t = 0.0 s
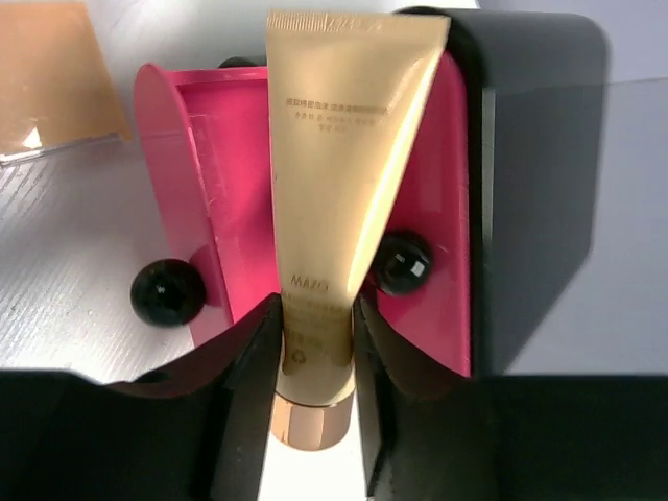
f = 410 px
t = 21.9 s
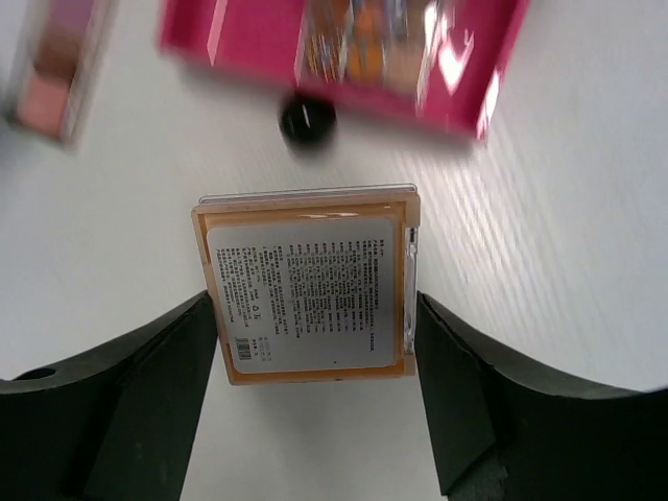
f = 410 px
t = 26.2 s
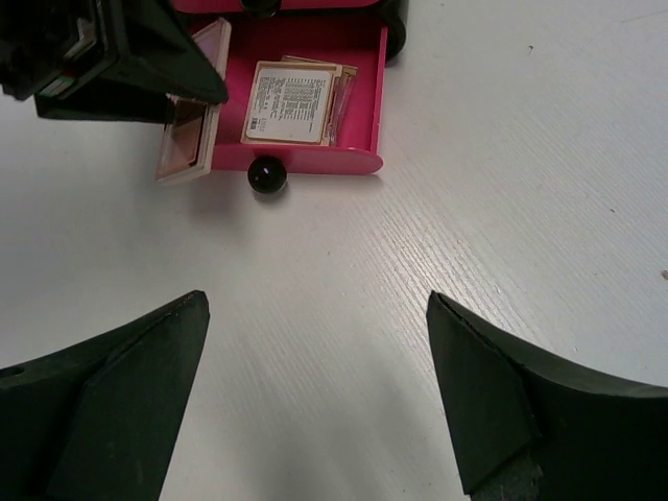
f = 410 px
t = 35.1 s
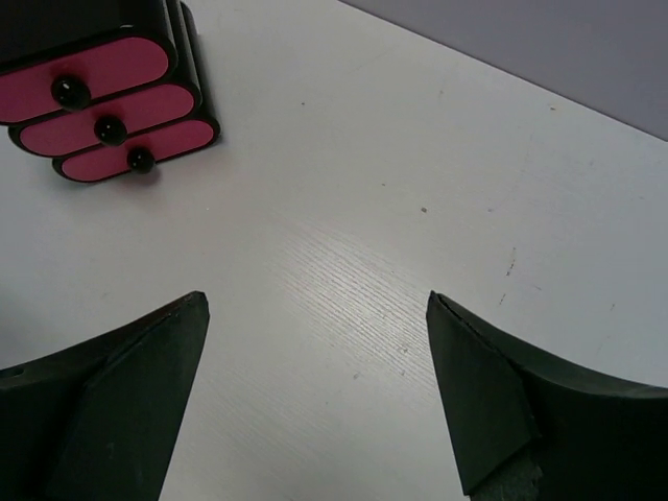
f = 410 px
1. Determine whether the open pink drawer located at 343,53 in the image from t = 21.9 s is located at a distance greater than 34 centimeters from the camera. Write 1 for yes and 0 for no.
0
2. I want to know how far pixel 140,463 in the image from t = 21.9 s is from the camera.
8.7 centimeters
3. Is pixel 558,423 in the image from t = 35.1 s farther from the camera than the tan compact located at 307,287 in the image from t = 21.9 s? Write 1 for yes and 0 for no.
0
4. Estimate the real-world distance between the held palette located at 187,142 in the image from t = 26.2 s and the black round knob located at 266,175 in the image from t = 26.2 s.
7.3 centimeters
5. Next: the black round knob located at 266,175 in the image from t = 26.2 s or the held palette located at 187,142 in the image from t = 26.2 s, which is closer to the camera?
the held palette
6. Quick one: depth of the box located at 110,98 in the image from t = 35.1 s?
39.6 centimeters
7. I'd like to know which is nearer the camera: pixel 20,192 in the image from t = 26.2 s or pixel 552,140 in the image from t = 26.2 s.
pixel 552,140 in the image from t = 26.2 s
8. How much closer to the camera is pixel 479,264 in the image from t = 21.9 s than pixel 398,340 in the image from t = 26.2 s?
7.1 centimeters
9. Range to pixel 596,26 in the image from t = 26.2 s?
33.4 centimeters
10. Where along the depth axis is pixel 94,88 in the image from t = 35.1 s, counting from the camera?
37.6 centimeters
